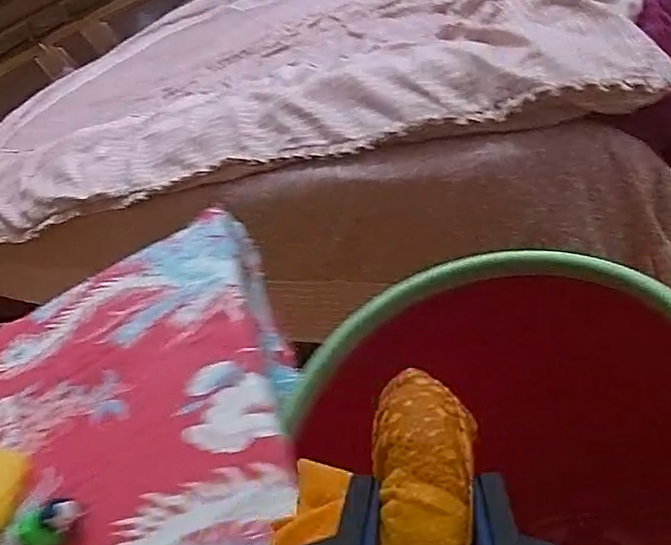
[INFO] sensor-to-pixel 396,291 distance (millimeters): 353
[INFO] farther object (pixel 653,203 | pixel 108,416): pixel 653,203
[INFO] nearer to lens (pixel 504,345 / pixel 588,212): pixel 504,345
[INFO] pixel 441,142 to pixel 608,370 depth separation (millimeters): 380
[INFO] true distance pixel 653,203 to pixel 504,345 (millimeters): 386
[INFO] distance from pixel 608,370 to pixel 108,416 (millimeters): 291
